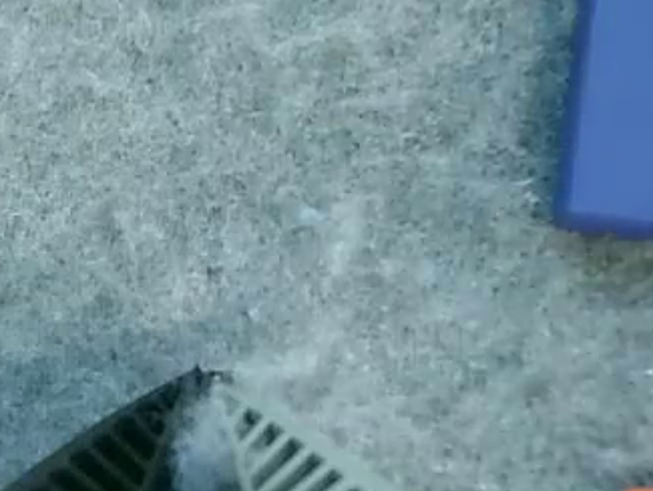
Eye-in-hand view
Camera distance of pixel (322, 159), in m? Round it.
0.14 meters.
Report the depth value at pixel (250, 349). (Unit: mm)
134 millimeters.
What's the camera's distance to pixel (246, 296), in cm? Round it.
13 centimeters.
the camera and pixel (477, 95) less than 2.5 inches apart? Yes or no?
No.
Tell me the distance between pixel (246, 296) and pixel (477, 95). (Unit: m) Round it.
0.04 meters.
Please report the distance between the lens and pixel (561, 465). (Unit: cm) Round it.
13 centimeters.
